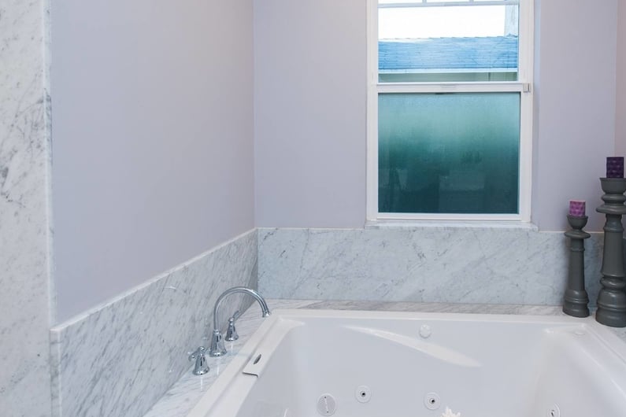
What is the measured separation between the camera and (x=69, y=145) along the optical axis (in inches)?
37.9

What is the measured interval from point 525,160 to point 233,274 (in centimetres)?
145

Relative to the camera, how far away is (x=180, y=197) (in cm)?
144

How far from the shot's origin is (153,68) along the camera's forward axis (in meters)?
1.25

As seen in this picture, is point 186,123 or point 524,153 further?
point 524,153

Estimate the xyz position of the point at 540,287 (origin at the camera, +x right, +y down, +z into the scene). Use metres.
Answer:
(1.05, 0.36, 1.88)

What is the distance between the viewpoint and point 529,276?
1881 millimetres

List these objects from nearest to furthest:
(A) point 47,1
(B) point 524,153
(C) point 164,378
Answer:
1. (A) point 47,1
2. (C) point 164,378
3. (B) point 524,153

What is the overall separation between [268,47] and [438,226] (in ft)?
3.88

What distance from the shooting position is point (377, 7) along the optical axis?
2.06m

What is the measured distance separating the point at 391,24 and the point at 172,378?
178cm

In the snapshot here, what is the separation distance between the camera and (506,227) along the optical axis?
1.89 metres

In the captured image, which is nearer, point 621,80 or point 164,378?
point 164,378

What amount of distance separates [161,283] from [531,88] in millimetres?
1777

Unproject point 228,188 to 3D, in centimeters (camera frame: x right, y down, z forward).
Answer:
(-34, -9, 182)

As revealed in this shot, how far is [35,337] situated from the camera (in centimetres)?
95

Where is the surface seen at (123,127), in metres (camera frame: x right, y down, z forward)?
(-0.47, -0.21, 1.13)

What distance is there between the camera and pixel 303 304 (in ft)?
6.79

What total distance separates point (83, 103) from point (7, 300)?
0.42 meters

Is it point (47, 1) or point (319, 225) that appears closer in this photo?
point (47, 1)

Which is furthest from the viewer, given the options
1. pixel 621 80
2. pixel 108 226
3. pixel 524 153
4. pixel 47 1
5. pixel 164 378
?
pixel 524 153

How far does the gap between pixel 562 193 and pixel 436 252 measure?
64 centimetres

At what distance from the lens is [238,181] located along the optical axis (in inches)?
75.6
